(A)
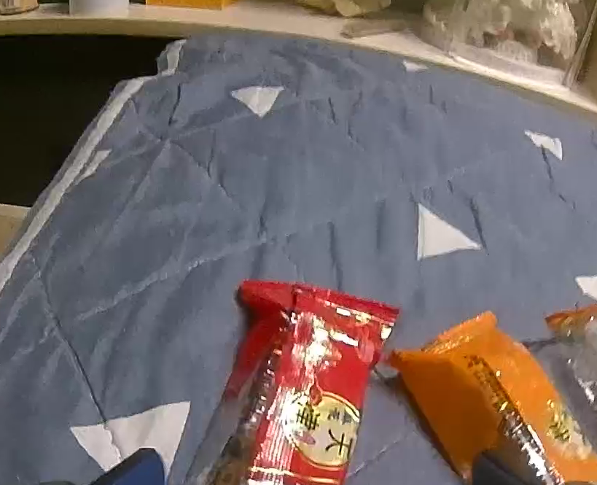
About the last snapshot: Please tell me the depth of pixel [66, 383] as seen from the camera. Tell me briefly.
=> 6.8in, roughly.
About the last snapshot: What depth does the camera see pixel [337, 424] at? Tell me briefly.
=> 6.3in, roughly.
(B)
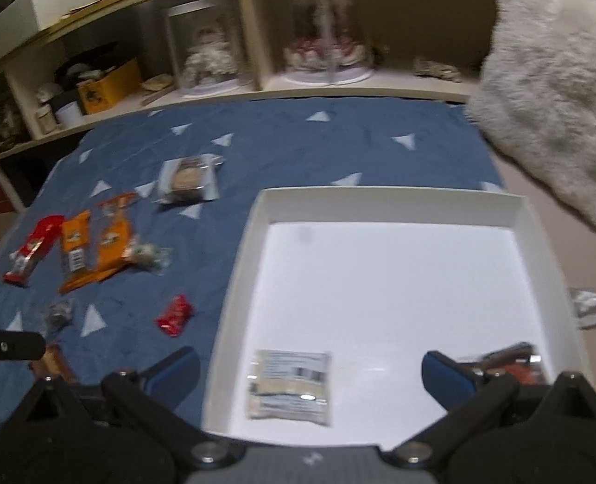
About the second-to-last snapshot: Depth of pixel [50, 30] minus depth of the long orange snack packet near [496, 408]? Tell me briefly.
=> 13.4in.
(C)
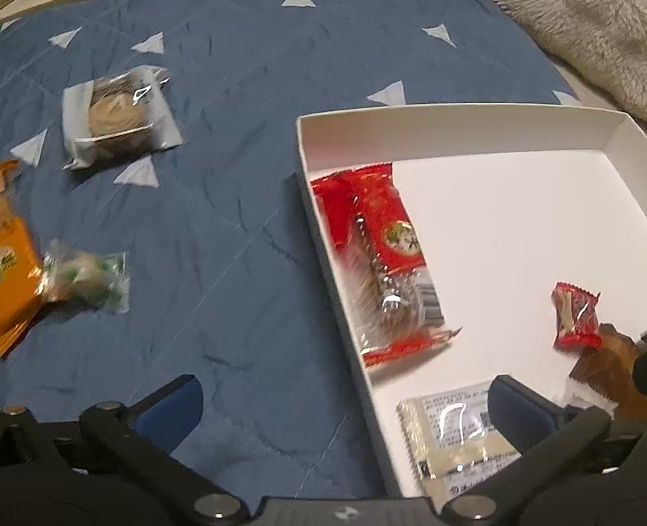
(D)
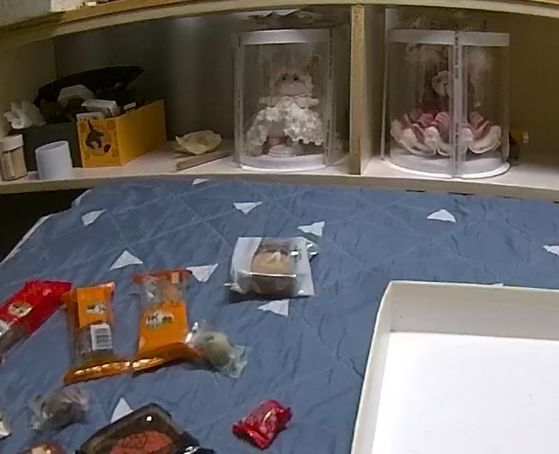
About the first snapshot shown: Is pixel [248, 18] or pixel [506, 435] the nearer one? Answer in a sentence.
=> Pixel [506, 435] is closer.
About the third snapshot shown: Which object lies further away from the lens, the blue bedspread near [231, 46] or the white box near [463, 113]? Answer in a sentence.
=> The blue bedspread is the farther one.
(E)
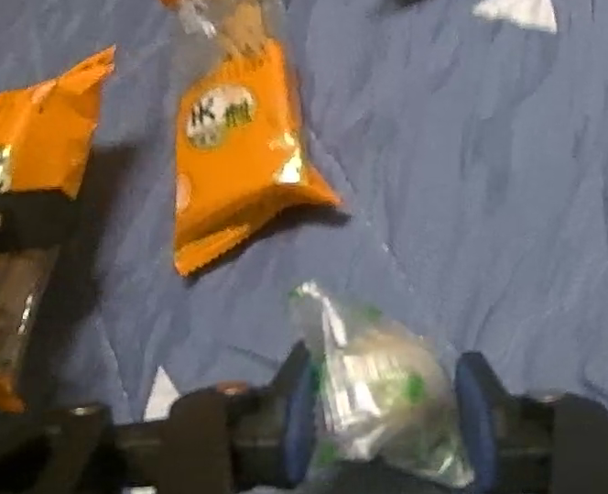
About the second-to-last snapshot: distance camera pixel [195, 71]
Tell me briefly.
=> Somewhere near 45.9in.
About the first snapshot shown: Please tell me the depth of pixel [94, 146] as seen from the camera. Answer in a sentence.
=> The depth is 12.1in.
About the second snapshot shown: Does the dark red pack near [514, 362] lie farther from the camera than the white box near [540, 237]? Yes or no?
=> no
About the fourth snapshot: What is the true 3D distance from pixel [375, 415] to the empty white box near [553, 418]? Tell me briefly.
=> Roughly 5.6in.
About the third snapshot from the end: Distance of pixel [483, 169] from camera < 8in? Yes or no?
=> no
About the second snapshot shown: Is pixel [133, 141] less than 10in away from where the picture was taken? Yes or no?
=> no
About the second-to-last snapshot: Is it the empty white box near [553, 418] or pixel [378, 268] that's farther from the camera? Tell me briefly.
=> Pixel [378, 268], by depth.
